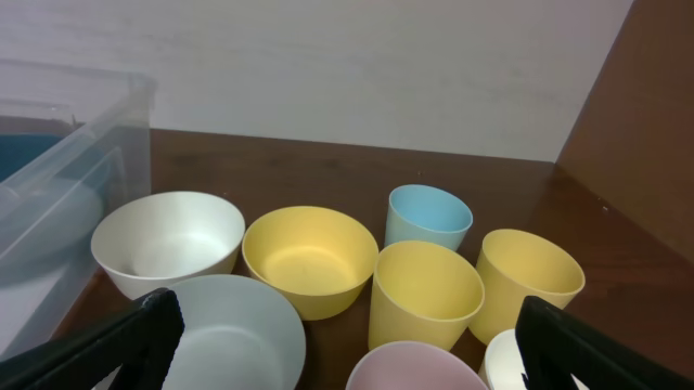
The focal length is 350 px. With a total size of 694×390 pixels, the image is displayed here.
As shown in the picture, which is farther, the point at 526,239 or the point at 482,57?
the point at 482,57

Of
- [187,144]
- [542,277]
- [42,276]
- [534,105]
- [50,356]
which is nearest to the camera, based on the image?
[50,356]

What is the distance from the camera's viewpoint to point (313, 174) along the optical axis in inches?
20.11

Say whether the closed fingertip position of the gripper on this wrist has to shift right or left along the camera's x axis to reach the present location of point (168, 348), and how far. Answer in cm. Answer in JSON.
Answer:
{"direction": "left", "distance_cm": 4.6}

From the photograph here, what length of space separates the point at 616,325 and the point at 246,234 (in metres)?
0.361

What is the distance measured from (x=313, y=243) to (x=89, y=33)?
446mm

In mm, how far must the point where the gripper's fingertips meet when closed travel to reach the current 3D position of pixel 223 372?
194

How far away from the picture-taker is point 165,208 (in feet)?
1.094

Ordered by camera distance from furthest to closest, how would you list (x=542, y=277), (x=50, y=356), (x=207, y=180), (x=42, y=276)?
(x=207, y=180), (x=542, y=277), (x=42, y=276), (x=50, y=356)

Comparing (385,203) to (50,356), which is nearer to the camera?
(50,356)

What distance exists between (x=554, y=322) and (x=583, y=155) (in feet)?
2.183

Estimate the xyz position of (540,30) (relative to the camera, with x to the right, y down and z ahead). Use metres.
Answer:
(0.308, -0.255, 0.545)

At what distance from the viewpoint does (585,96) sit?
0.610 m

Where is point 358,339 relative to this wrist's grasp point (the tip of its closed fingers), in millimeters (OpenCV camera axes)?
(12, 84, 190)

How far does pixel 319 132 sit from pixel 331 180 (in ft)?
0.429

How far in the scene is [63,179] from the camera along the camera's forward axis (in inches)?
8.82

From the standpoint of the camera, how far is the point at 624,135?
0.547 m

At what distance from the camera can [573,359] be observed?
0.226 ft

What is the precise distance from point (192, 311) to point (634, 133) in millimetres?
642

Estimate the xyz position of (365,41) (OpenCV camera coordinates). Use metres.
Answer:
(0.033, -0.229, 0.530)

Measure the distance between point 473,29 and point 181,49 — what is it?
1.437ft

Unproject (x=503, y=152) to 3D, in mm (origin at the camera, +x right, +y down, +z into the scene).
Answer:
(298, -77, 654)

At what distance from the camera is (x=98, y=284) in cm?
29.5

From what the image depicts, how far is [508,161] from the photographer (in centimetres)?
66.1

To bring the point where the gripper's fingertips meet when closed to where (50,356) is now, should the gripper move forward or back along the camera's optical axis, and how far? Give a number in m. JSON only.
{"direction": "back", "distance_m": 0.032}

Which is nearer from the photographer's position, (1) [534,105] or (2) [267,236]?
(2) [267,236]

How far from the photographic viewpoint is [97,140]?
0.259m
